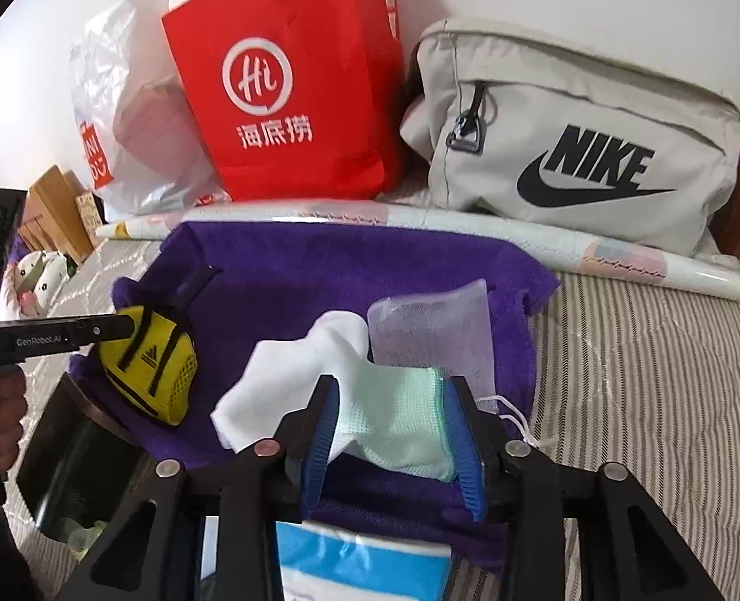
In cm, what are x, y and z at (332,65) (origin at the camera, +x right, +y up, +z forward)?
(-3.6, 20.4, 23.9)

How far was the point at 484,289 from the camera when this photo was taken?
0.21m

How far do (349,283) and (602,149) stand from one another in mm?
233

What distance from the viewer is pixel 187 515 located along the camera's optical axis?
0.06m

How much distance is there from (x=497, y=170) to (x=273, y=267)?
213 mm

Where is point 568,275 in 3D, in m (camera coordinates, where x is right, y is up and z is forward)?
(0.167, 0.021, 0.248)

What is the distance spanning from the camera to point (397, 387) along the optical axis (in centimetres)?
17.5

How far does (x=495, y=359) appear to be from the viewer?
17.6cm

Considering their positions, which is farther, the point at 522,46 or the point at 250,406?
the point at 522,46

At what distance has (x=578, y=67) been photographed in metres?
0.18

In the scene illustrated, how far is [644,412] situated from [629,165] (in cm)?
18.7

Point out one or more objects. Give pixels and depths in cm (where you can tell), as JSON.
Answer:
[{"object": "mesh bag", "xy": [434, 325]}, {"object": "mint-toed white sock", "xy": [385, 418], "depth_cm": 16.1}]

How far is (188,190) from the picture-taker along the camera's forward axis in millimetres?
382

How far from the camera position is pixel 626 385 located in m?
0.18

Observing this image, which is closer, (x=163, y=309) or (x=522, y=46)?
(x=522, y=46)

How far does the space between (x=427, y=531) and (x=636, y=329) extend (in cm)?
21.9

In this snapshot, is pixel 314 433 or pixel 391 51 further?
pixel 391 51

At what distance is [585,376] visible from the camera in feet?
0.63
